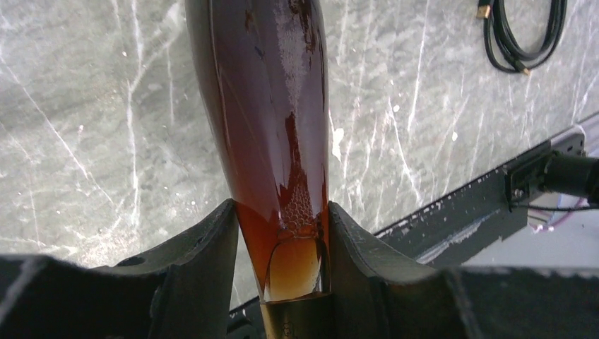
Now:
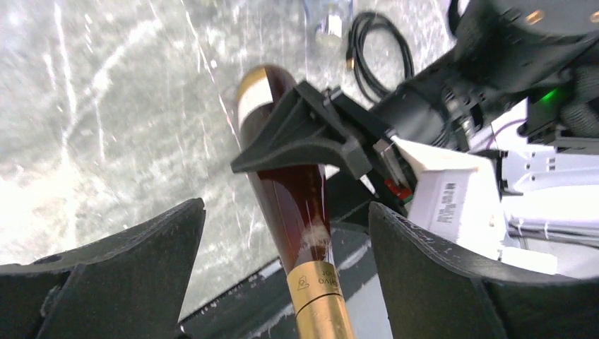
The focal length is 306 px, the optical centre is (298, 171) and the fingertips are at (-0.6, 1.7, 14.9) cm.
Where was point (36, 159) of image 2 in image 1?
[99, 118]
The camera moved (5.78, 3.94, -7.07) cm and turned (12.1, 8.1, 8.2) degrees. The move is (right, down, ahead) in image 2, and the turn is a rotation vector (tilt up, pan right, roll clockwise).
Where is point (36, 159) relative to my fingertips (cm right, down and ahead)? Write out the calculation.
Same point in image 1: (99, 118)
Lens distortion: small
Corrected for the turn = (99, 118) rotated by (-12.1, -8.1, -8.2) degrees = (30, 216)
Disparity in y = 216 − 159 = 57 px
Pixels from centre = 216 − 171 = 45 px
Depth = (focal length × move down − pixels from centre × move ahead) / disparity = (306 × 3.94 − 45 × (-7.07)) / 57 = (1205.64 − (-318.15)) / 57 = 1523.79 / 57 = 26.7 cm
Right of the camera ≈ -23.2 cm
Down from the camera ≈ -1.0 cm
Offset = (right, down, depth) − fingertips = (-23.2, -1.0, 26.7) − (-0.6, 1.7, 14.9) = (-22.6, -2.7, 11.8) cm
Between the fingers? no
